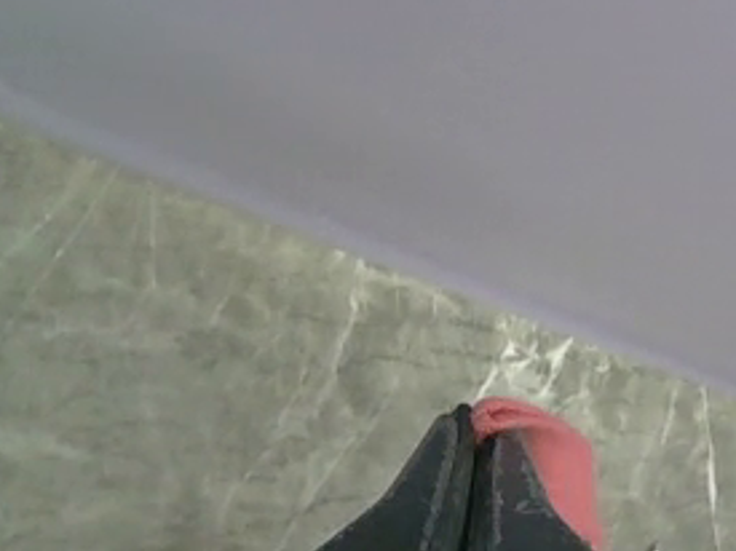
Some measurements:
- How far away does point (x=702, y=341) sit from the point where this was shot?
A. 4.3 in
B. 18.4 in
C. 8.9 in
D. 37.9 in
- B.
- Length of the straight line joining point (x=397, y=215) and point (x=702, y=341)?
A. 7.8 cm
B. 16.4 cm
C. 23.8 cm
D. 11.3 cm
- B.
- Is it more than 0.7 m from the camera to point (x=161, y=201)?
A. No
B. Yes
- A.
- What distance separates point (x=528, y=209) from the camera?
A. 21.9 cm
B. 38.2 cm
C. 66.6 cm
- B.
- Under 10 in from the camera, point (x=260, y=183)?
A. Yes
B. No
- B.
